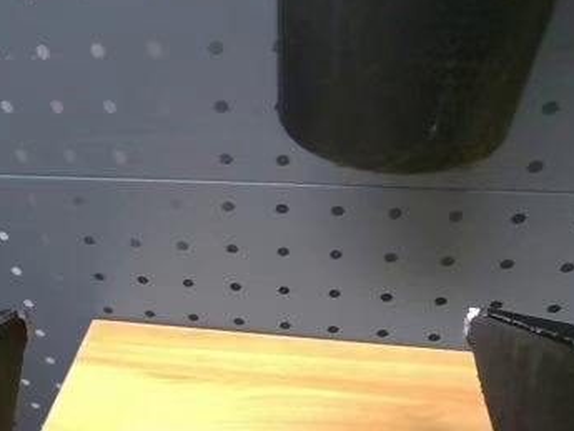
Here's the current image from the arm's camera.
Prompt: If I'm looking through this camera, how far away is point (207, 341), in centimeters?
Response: 34.8 cm.

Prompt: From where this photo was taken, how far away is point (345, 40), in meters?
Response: 0.157 m.

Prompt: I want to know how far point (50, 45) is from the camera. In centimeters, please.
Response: 26.6 cm.

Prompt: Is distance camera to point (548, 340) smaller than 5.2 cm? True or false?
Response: False.

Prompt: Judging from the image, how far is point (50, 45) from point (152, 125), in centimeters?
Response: 5.3 cm.

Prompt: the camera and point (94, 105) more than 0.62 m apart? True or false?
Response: False.

